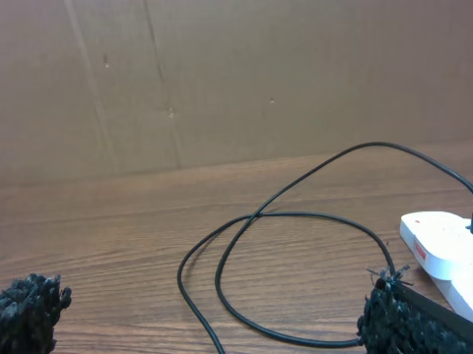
1. How far must I push the gripper forward so the fingertips line up with the white adapter at (466,260), in metres? Just the number.
0.139
2. Please report the left/right offset of the white adapter at (466,260) from the gripper. Answer in metres. Just the number. Positive means right.
0.205
